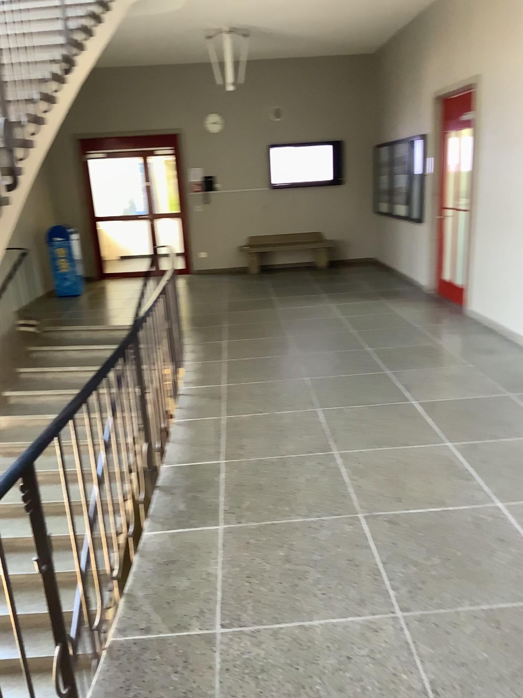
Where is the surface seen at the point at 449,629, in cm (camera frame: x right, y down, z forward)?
(68, 104, 210)

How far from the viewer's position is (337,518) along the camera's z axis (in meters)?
2.82

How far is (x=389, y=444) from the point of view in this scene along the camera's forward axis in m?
3.53

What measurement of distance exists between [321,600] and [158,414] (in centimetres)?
154

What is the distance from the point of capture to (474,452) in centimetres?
338

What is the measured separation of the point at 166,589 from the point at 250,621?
0.41 meters

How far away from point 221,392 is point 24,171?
6.81 feet

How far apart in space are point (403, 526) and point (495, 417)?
4.83 ft

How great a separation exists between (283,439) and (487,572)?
1572 millimetres

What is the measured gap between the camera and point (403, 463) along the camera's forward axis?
10.8ft

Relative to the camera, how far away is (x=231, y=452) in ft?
11.7

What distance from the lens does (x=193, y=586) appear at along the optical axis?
241 centimetres

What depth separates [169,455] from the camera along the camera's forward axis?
3604 millimetres

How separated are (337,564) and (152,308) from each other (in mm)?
2047

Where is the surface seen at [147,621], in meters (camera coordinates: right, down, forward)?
(-0.43, 1.07, 2.21)

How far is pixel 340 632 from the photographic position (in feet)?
6.95

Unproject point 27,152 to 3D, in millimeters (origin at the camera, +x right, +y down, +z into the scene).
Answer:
(-1399, -1131, 3479)

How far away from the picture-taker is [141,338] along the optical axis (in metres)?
3.51
